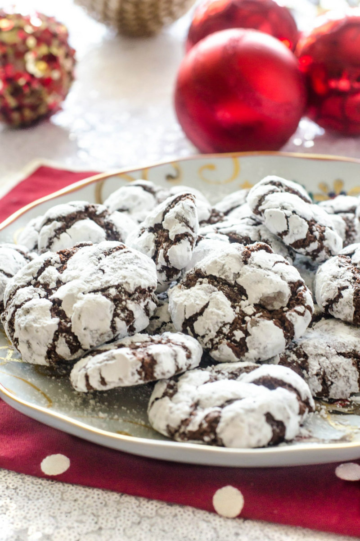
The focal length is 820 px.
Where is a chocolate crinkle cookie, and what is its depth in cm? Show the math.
Location: (231, 406)
Endpoints: (147, 409), (313, 403)
Span in pixels = sqrt((313 - 147)^2 + (409 - 403)^2) = 166 px
Real span ≈ 5.4 cm
Depth = focal length * real span / span in pixels = 820 * 5.4 / 166 = 26.7 cm
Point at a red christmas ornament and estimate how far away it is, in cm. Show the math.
Location: (239, 92)
Endpoints: (174, 99), (304, 86)
Span in pixels = sqrt((304 - 174)^2 + (99 - 86)^2) = 131 px
Real span ≈ 6.4 cm
Depth = focal length * real span / span in pixels = 820 * 6.4 / 131 = 40.1 cm
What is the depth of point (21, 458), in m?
0.289
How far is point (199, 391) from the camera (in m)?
0.274
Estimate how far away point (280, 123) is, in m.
0.410
